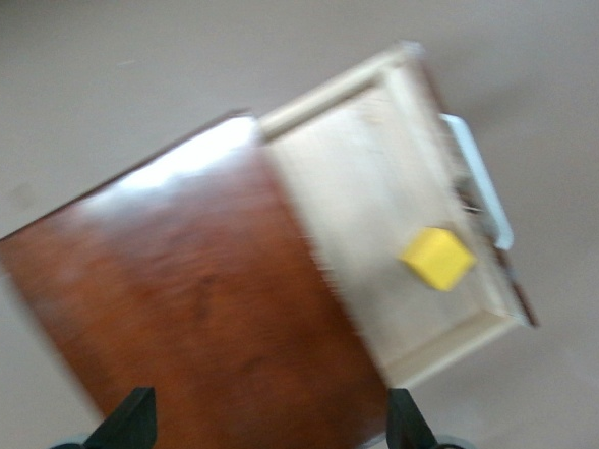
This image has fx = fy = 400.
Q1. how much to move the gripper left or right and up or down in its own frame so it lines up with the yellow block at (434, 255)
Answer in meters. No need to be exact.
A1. 0.16 m to the right, then 0.03 m up

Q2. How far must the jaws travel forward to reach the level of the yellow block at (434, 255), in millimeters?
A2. 266 mm

